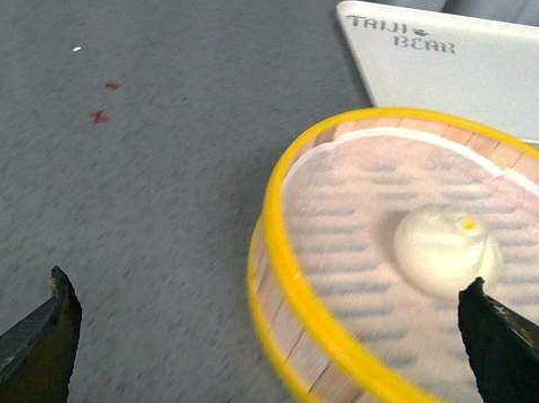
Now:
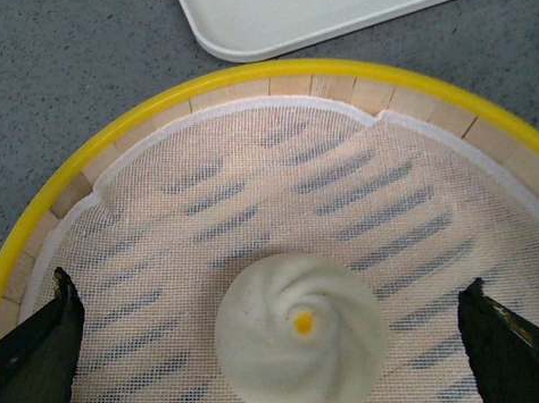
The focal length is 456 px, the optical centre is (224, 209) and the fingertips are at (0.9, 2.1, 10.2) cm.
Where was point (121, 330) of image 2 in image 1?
[327, 221]
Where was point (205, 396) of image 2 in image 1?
[377, 269]
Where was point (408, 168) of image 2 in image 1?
[514, 209]
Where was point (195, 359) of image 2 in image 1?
[372, 249]
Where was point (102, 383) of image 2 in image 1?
[313, 241]
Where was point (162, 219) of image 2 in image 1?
[358, 179]
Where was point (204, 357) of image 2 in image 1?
[378, 250]
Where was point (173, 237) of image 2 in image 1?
[364, 190]
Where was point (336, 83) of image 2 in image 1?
[485, 143]
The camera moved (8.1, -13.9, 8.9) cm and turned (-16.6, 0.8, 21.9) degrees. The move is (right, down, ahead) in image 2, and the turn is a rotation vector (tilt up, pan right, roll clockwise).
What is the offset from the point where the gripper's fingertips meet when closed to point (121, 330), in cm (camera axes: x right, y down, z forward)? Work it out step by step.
Match in image 1: (327, 221)
Lens distortion: small
With the camera's turn undone = (327, 221) rotated by (16.6, -0.8, -21.9) degrees = (296, 49)
Parallax in y = 49 - 330 = -281 px
Pixels from centre = 49 - 209 = -160 px
Depth = (focal length * move down - pixels from centre * move ahead) / parallax = (456 * (-13.9) - (-160) * 8.9) / (-281) = (-6338.4 - (-1424)) / (-281) = -4914.4 / (-281) = 17.5 cm
Right of the camera = (x - centre x) * depth / focal length = (121 - 224) * 17.5 / 456 = -4.0 cm
Down from the camera = (y - centre y) * depth / focal length = (330 - 209) * 17.5 / 456 = 4.6 cm
Offset = (right, down, depth) - fingertips = (-4.0, 4.6, 17.5) - (0.9, 2.1, 10.2) = (-4.9, 2.5, 7.3) cm
Would the fingertips close on that exact spot? no
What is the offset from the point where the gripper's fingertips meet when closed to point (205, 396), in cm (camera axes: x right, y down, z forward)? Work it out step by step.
Match in image 1: (377, 269)
Lens distortion: small
With the camera's turn undone = (377, 269) rotated by (16.6, -0.8, -21.9) degrees = (360, 77)
Parallax in y = 77 - 396 = -319 px
Pixels from centre = 77 - 209 = -132 px
Depth = (focal length * move down - pixels from centre * move ahead) / parallax = (456 * (-13.9) - (-132) * 8.9) / (-319) = (-6338.4 - (-1174.8)) / (-319) = -5163.6 / (-319) = 16.2 cm
Right of the camera = (x - centre x) * depth / focal length = (205 - 224) * 16.2 / 456 = -0.7 cm
Down from the camera = (y - centre y) * depth / focal length = (396 - 209) * 16.2 / 456 = 6.6 cm
Offset = (right, down, depth) - fingertips = (-0.7, 6.6, 16.2) - (0.9, 2.1, 10.2) = (-1.6, 4.5, 6.0) cm
Would the fingertips close on that exact spot? no
